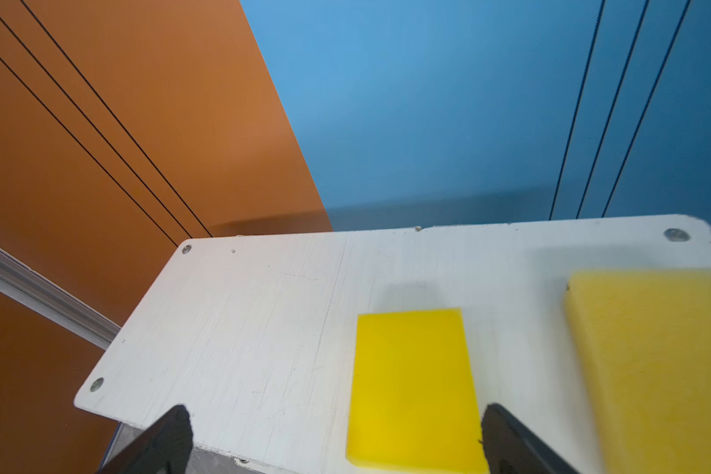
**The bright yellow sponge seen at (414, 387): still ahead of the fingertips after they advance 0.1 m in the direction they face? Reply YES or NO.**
NO

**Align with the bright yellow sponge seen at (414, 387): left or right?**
From what I can see, right.

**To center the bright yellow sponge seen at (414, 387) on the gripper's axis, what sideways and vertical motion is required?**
It's 0.045 m right and 0.054 m down.

